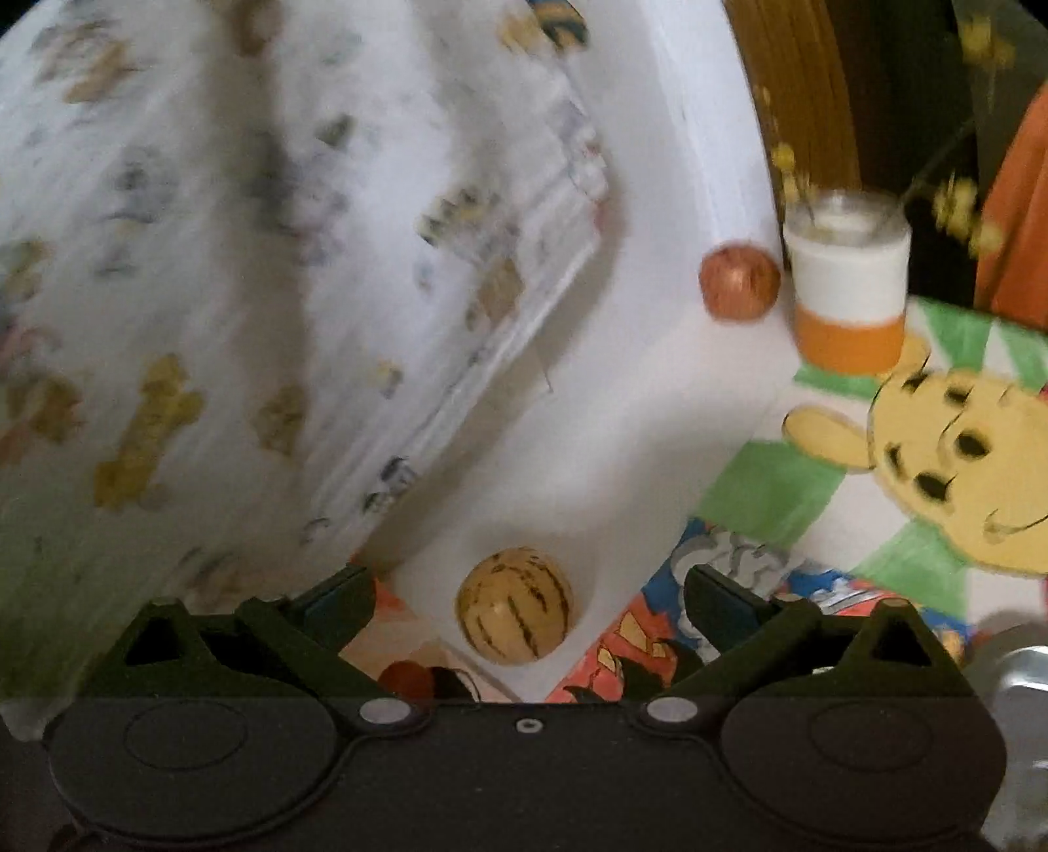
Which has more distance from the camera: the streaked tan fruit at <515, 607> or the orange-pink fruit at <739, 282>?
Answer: The orange-pink fruit.
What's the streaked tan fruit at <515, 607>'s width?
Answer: 48 millimetres.
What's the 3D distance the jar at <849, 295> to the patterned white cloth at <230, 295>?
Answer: 314 millimetres.
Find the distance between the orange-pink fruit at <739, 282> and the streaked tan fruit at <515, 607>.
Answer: 279 millimetres.
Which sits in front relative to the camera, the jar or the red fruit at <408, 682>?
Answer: The red fruit.
